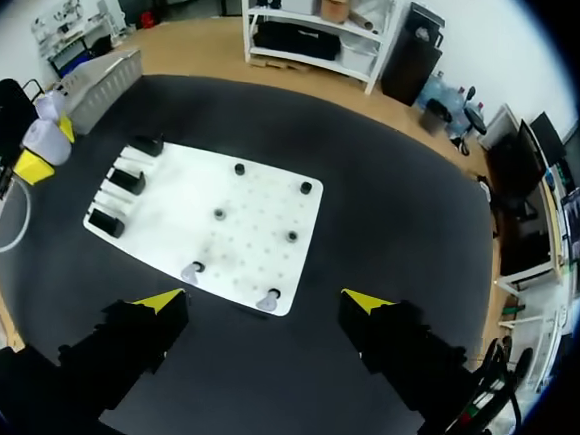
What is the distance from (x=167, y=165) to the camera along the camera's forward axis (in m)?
0.24

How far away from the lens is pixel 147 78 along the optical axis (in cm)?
32.6

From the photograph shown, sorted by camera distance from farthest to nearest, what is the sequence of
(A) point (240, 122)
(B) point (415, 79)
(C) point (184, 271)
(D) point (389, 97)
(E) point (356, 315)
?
(D) point (389, 97), (B) point (415, 79), (A) point (240, 122), (C) point (184, 271), (E) point (356, 315)

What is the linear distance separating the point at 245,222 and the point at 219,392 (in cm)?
19.3

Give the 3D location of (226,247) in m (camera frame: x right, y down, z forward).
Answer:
(-0.065, 0.031, 0.211)

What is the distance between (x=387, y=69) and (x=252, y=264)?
2126 millimetres

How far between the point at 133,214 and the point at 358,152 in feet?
1.03

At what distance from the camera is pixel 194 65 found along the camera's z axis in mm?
1496

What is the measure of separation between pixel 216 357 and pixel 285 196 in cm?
19.3

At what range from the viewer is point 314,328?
19.7cm

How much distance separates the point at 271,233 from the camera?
0.22 meters

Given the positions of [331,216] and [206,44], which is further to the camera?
[206,44]

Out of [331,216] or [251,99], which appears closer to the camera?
[331,216]

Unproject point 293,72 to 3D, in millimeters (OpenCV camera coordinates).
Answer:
(58, -1268, 1541)

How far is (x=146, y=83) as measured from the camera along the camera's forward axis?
318mm

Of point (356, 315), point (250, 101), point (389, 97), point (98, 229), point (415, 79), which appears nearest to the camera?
point (356, 315)

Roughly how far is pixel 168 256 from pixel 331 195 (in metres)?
0.20

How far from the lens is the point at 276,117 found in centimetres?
29.5

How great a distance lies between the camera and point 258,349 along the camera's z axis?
0.18 meters

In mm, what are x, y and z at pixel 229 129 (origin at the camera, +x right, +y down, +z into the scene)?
(-85, -127, 276)

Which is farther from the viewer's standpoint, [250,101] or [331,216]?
[250,101]

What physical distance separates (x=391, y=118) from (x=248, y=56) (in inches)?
54.21

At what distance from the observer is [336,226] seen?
0.789ft
